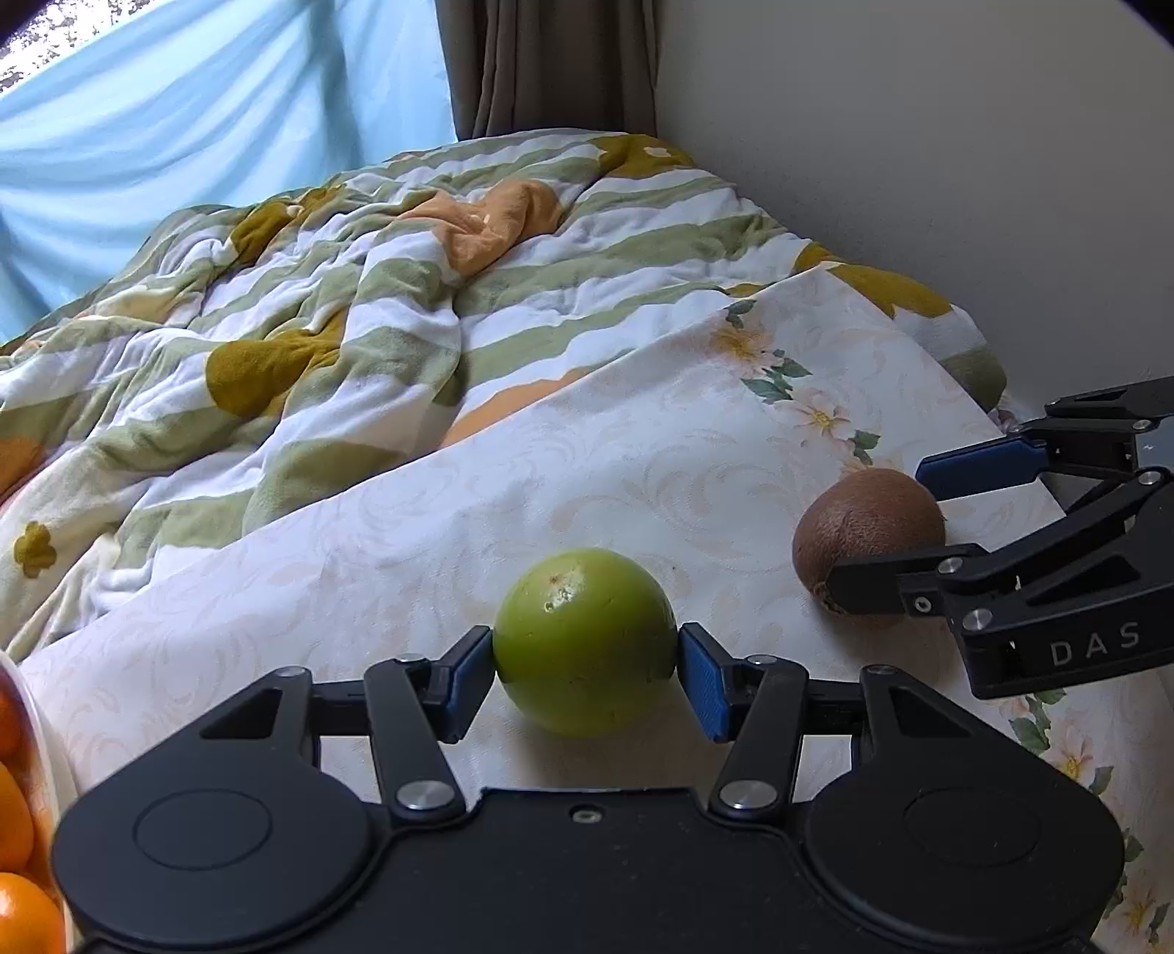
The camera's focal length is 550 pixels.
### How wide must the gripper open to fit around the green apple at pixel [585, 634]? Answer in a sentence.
A gripper closing on the green apple at pixel [585, 634] needs an opening of about 4.5 cm.

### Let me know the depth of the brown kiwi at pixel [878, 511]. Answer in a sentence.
From the lens, the brown kiwi at pixel [878, 511] is about 15.8 cm away.

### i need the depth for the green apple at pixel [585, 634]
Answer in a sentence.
In this image, the depth of the green apple at pixel [585, 634] is roughly 12.2 cm.

